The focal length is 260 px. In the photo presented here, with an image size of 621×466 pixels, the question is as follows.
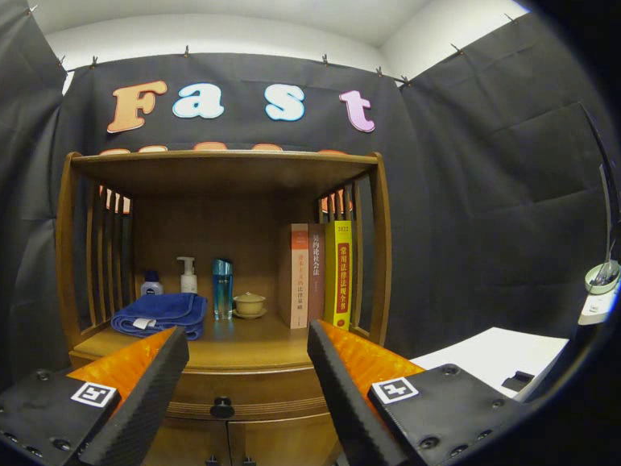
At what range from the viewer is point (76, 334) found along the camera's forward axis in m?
0.304

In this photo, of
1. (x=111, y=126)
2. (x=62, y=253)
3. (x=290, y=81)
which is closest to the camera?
(x=62, y=253)

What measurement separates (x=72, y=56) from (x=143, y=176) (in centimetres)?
202.9

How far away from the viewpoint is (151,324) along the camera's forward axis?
1.436 ft

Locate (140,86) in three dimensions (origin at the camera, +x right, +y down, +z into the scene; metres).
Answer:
(-0.933, -1.007, 1.080)

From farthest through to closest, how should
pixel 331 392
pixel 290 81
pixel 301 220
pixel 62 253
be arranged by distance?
pixel 290 81 > pixel 301 220 > pixel 62 253 > pixel 331 392

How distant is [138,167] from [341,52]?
7.420 ft

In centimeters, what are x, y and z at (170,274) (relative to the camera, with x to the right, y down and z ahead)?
(-41.0, 14.8, 69.8)

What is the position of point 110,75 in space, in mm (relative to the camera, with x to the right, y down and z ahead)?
(-1186, -1183, 1019)

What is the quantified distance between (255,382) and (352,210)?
0.476m

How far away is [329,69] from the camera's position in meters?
1.548

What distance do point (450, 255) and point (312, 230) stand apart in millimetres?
1120

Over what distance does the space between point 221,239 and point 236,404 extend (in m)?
0.540

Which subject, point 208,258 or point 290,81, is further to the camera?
point 290,81

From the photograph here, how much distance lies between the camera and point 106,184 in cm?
47.3

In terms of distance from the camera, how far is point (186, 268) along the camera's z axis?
2.242ft

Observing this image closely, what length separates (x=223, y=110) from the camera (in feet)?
3.978

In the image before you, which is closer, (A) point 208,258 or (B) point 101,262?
(B) point 101,262

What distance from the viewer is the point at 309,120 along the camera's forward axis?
54.11 inches

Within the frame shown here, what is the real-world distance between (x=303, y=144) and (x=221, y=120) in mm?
457

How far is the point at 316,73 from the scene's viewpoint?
4.903 ft

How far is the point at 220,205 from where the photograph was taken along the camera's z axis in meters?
0.770

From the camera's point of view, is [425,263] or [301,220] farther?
[425,263]
